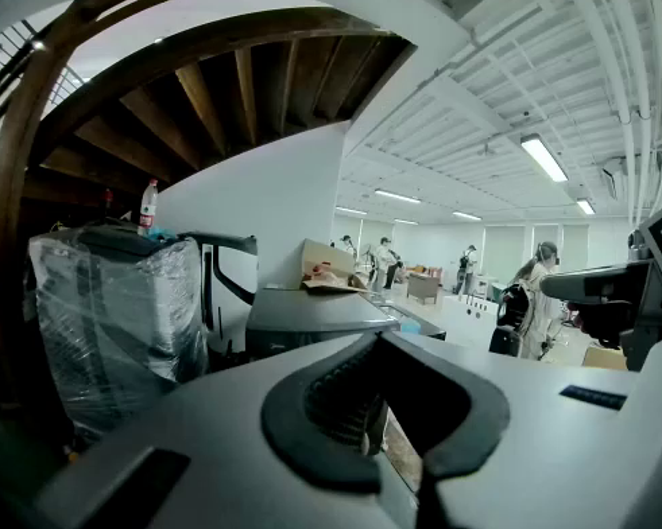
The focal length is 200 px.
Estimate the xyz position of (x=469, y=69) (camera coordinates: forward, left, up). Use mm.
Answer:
(860, -960, 1425)

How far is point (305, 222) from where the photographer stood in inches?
79.22

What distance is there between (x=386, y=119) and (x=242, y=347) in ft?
7.367

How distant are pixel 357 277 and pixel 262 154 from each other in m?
1.471

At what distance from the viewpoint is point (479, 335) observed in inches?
104.31

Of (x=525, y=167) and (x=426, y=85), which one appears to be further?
(x=525, y=167)

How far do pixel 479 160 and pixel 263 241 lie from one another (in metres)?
2.975

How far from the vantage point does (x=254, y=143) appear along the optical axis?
63.01 inches

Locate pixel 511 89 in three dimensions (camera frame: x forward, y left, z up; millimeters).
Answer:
(859, -1388, 1383)

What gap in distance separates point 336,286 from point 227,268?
2.501 feet

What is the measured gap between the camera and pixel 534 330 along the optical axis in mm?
1036

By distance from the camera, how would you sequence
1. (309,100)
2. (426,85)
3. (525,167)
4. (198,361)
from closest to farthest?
(198,361) < (426,85) < (309,100) < (525,167)

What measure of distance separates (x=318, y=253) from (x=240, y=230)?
0.759 meters

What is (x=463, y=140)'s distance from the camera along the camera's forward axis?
71.67 inches

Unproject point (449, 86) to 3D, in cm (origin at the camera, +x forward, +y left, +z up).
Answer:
(102.8, -85.5, 135.2)

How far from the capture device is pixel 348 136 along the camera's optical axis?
1.986 metres

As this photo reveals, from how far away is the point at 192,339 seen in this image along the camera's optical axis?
0.807 metres

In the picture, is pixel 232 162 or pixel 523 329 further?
pixel 232 162

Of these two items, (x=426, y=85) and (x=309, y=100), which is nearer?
(x=426, y=85)

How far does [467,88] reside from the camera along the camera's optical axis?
41.37 inches

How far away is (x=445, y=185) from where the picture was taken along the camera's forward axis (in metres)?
3.087

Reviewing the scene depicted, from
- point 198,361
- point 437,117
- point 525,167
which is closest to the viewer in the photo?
point 198,361

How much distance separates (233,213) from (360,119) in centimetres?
145.7
